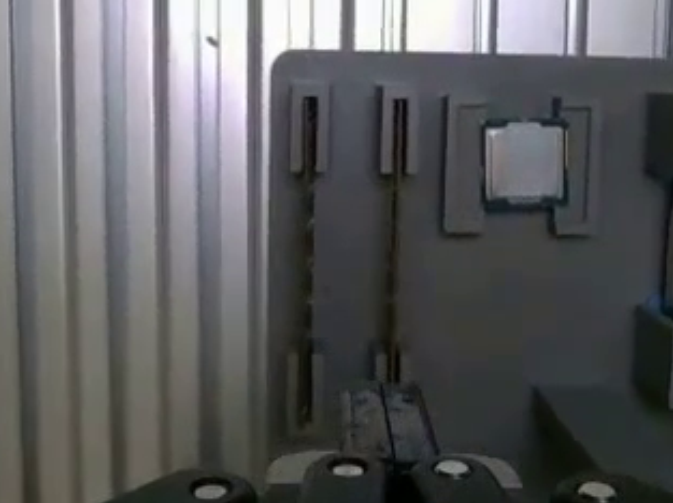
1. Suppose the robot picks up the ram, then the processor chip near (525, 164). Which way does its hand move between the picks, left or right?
right
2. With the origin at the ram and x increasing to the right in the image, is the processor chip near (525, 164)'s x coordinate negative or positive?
positive
